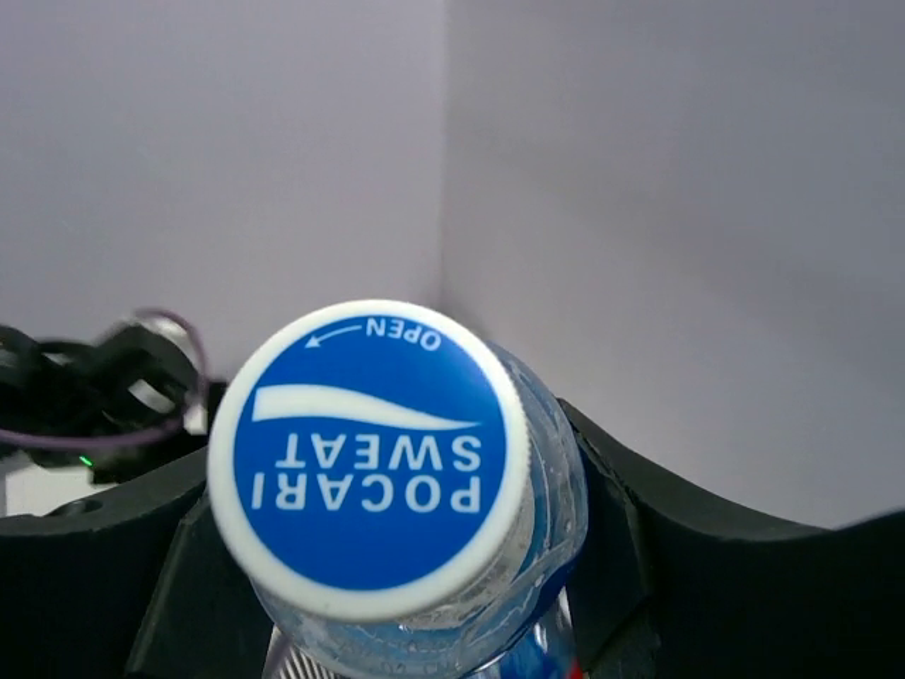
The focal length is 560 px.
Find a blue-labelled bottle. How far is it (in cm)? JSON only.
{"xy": [398, 477], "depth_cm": 7.0}
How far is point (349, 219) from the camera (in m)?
0.849
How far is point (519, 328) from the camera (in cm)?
85.8
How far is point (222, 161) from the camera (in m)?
0.703
